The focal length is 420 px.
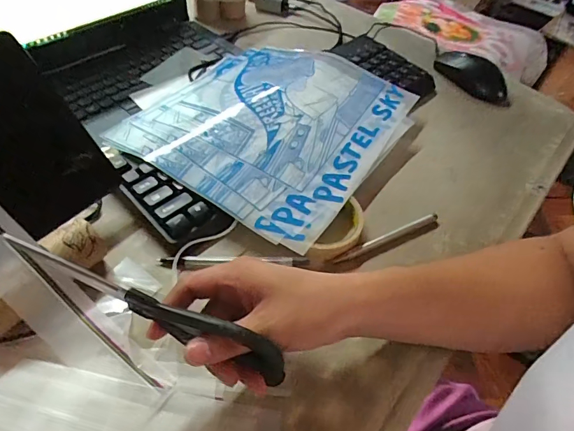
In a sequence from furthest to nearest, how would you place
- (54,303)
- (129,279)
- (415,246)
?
(415,246) → (129,279) → (54,303)

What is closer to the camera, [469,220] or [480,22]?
[469,220]

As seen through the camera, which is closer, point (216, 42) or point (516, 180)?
point (516, 180)

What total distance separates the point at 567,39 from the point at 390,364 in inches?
81.03

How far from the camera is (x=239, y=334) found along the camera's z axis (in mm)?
250

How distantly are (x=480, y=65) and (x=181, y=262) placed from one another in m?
0.518

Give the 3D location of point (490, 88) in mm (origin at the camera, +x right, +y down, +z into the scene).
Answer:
(292, -182, 616)

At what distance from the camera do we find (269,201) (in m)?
0.419

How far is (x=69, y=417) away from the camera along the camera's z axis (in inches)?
11.31

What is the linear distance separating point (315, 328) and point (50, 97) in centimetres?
30.8

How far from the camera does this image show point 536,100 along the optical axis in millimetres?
642

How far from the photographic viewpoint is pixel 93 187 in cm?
41.0

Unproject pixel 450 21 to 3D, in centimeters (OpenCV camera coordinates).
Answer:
(39.1, -46.7, 102.6)

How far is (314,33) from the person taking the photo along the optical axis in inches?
27.68

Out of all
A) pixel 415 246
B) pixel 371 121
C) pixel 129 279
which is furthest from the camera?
pixel 371 121

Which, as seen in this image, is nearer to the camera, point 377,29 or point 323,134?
point 323,134

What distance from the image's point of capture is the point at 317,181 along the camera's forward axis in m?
0.445

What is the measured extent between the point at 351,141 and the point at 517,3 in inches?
97.08

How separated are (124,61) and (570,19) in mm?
2068

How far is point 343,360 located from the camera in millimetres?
339

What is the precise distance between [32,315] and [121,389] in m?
0.089

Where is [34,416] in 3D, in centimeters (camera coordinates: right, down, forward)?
(-17.6, 14.0, 28.4)

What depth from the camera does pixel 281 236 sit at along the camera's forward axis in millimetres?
396
